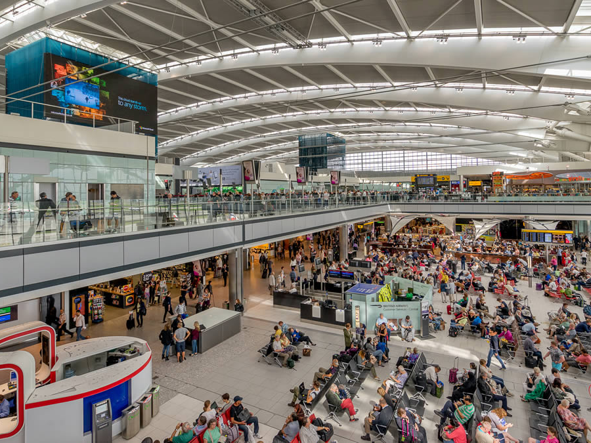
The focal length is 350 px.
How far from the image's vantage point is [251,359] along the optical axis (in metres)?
11.1

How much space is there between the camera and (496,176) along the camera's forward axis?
37.6 m

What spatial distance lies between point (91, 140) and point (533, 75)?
2268cm

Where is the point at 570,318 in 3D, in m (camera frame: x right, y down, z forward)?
(9.91, 3.50, 12.69)

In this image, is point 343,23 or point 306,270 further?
point 306,270

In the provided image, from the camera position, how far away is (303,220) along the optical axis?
20670 millimetres

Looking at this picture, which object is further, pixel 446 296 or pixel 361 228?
pixel 361 228

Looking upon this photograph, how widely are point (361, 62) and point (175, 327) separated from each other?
15.7m

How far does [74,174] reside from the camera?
15.0m

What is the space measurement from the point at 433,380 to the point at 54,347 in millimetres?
9276

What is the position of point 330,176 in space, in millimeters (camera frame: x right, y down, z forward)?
(3494, -4424, 35080)

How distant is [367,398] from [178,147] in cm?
4739

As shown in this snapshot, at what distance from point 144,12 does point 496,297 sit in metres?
22.0

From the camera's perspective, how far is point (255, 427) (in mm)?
7355

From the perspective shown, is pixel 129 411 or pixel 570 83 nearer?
pixel 129 411

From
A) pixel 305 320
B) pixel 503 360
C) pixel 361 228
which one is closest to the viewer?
pixel 503 360

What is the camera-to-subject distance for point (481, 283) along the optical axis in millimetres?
20160

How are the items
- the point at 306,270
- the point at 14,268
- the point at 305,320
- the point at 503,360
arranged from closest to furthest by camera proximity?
the point at 14,268 < the point at 503,360 < the point at 305,320 < the point at 306,270

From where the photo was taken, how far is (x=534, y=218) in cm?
2895

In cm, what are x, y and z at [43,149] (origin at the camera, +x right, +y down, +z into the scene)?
(-989, -281, 1395)

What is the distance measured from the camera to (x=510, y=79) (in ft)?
66.5

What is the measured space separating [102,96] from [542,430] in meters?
22.0

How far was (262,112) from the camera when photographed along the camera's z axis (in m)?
35.5
